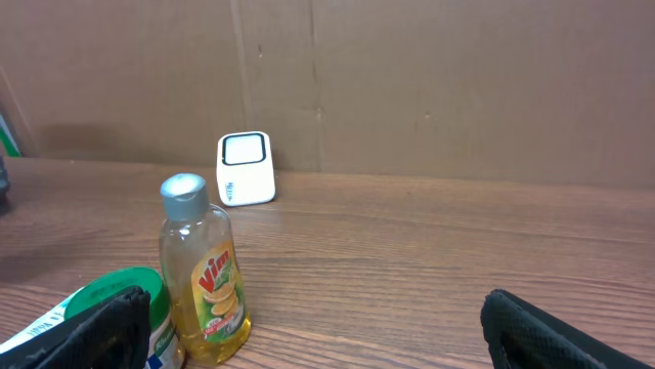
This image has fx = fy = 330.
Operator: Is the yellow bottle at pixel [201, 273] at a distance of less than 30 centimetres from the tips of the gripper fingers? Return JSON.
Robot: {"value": true}
